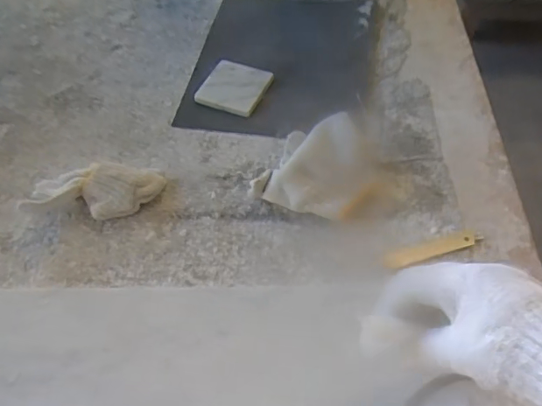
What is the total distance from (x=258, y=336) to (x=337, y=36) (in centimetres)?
41.8

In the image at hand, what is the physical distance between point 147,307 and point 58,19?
1.665 ft

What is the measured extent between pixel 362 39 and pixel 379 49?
2.7 centimetres

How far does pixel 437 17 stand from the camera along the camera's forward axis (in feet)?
2.266

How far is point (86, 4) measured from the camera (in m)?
0.750

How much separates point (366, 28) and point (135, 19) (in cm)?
33.6

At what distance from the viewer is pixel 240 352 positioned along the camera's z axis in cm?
43.1

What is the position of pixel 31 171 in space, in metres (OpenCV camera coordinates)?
(-0.279, -0.036, 0.568)

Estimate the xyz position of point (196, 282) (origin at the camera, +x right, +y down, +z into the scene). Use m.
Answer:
(-0.073, 0.078, 0.478)

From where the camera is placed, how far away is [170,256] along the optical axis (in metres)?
0.497

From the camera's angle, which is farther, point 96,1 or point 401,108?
point 96,1

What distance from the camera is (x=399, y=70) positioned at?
2.082 ft

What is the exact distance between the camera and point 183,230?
0.513 metres

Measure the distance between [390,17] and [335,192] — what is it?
330 millimetres

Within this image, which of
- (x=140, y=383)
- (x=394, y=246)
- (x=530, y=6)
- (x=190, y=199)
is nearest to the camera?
(x=140, y=383)

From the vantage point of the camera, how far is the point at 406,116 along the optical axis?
0.583m

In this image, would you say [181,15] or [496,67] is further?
[496,67]

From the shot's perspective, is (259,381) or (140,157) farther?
(140,157)

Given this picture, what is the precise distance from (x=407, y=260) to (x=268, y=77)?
294 mm

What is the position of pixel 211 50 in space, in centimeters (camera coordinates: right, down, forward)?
(-8.1, -20.8, 66.4)

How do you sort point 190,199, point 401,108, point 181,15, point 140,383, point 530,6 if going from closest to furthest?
point 140,383
point 190,199
point 401,108
point 181,15
point 530,6

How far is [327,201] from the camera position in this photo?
19.84 inches

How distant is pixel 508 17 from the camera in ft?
5.384
